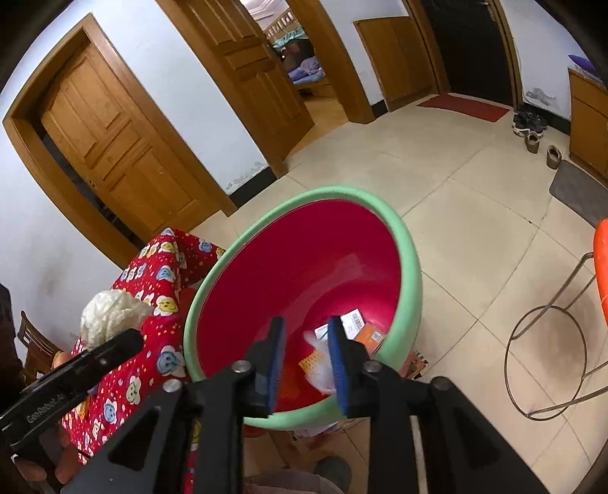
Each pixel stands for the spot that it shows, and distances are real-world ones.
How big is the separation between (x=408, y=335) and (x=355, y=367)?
0.070 m

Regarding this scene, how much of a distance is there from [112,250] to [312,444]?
170.1cm

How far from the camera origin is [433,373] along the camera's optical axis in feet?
1.659

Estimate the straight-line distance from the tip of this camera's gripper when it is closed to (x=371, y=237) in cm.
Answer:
14.7

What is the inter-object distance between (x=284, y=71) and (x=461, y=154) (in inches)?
67.84

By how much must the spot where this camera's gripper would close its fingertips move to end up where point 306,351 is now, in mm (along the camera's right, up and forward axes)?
(1, -117, 264)

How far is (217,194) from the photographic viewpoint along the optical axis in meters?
1.453

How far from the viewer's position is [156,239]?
40.4cm

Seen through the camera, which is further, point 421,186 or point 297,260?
point 421,186

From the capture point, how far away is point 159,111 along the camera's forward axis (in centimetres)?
94.8

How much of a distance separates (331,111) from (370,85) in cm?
84.0

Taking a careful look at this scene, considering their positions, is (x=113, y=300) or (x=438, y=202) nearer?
(x=113, y=300)

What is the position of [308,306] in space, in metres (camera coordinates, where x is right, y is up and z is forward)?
(0.007, -0.070, 0.392)

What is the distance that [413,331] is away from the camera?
0.137m

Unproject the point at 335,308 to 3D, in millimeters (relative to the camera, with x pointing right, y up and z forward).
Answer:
(54, -78, 404)

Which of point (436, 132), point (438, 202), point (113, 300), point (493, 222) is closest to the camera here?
point (113, 300)

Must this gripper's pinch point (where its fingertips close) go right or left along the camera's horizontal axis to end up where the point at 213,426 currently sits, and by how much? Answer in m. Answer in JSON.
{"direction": "left", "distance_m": 0.027}

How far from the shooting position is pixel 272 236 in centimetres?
30.2

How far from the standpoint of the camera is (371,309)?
1.238ft

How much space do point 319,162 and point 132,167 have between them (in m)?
1.381

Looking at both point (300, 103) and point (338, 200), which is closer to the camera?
point (338, 200)

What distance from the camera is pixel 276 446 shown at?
0.440 metres

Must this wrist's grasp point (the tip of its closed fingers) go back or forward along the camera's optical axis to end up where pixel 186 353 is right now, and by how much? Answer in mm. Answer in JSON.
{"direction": "forward", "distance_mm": 70}

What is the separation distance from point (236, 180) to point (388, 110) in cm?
141.5

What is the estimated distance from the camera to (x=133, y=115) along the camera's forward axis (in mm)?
1004

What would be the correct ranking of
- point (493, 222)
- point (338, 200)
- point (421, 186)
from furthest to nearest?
point (421, 186), point (493, 222), point (338, 200)

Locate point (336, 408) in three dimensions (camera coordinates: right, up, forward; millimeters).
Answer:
(20, -89, 125)
